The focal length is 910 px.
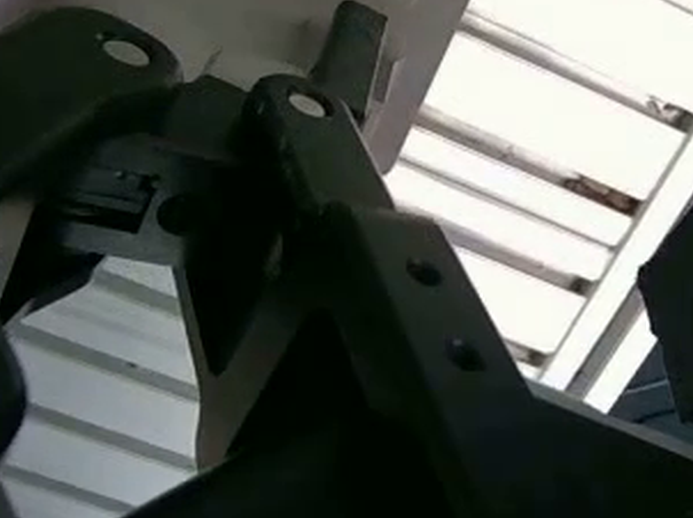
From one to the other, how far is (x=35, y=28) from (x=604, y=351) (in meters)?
0.313

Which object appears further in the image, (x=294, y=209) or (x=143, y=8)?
(x=143, y=8)

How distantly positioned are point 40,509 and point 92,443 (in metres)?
0.051

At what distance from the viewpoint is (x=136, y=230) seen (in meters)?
0.106

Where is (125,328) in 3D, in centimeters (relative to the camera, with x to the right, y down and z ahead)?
(-9.0, 2.8, 39.4)

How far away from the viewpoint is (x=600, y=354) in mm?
375

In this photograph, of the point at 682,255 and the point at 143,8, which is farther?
the point at 143,8

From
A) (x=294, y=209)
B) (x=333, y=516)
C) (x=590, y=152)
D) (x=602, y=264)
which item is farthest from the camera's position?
(x=602, y=264)

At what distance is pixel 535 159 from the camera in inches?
13.13

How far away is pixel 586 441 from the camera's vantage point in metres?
0.088

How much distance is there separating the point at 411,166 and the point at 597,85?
0.246 feet

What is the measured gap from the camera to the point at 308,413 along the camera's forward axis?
0.089 m

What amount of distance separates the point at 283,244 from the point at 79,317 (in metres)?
0.312

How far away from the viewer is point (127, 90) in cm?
10.0

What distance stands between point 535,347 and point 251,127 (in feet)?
0.928

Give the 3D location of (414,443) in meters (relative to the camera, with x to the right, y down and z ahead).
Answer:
(0.005, 0.014, 0.072)

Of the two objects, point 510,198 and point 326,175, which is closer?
point 326,175

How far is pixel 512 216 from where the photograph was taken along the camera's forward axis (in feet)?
1.134

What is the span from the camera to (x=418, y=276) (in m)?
0.087

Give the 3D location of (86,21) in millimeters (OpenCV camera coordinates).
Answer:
(-30, -28, 108)

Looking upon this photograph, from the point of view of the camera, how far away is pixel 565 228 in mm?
347

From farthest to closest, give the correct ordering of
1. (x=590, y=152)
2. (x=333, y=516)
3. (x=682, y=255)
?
(x=590, y=152), (x=682, y=255), (x=333, y=516)
